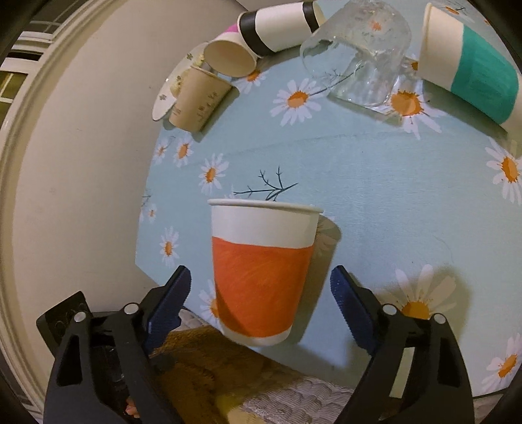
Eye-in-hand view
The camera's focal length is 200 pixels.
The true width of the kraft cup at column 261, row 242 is 5.5 centimeters.
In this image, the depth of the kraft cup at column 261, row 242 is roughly 9.8 centimeters.
